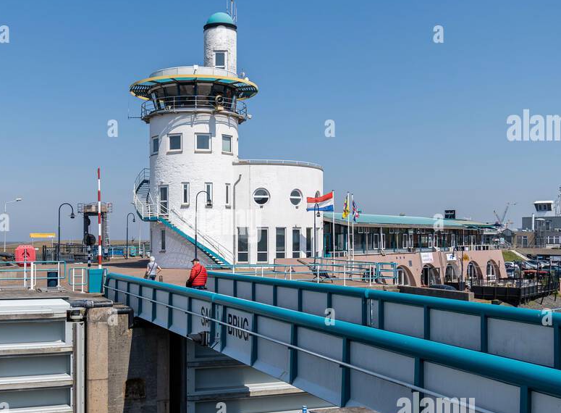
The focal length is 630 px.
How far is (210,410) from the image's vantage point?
20.3m

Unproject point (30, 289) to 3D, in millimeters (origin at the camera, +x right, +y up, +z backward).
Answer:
(-11193, -3688, -27086)

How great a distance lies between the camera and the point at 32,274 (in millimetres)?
26564

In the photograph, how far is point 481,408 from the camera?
251 inches

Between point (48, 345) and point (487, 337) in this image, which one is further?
point (48, 345)

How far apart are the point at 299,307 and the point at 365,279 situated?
1482cm

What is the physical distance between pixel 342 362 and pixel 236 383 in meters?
12.3

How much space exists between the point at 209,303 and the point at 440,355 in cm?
880

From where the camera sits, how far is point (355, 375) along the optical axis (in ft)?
30.4

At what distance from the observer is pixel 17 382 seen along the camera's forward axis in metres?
17.6

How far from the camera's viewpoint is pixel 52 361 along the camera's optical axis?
18.4 metres

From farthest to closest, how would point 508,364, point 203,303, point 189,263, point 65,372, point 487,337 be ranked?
point 189,263 > point 65,372 > point 203,303 > point 487,337 > point 508,364

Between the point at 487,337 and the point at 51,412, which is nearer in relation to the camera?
the point at 487,337

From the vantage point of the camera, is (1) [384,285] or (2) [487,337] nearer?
(2) [487,337]

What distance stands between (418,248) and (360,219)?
634 inches

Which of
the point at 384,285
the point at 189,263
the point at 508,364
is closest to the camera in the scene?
the point at 508,364

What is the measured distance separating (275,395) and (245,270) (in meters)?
15.8

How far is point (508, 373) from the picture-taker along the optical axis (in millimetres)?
5900

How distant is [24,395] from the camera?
17.8m

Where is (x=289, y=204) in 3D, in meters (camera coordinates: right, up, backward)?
(0.61, 0.10, -43.77)

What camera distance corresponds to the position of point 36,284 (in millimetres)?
32056

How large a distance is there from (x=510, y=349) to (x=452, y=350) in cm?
411

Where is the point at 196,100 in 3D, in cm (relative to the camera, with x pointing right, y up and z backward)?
(-559, 699, -4186)
